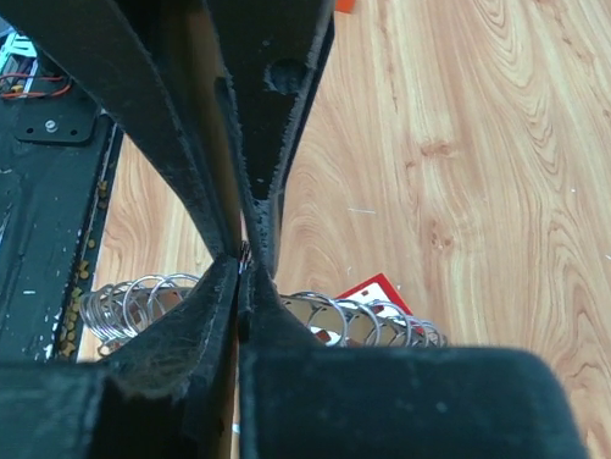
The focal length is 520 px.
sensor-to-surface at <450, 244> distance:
43.5 cm
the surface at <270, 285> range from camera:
12.4 cm
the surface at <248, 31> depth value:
7.8 cm
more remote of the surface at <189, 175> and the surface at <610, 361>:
the surface at <610, 361>
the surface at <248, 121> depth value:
10.2 cm
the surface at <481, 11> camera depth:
56.9 cm
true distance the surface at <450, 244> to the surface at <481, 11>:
29.0 cm
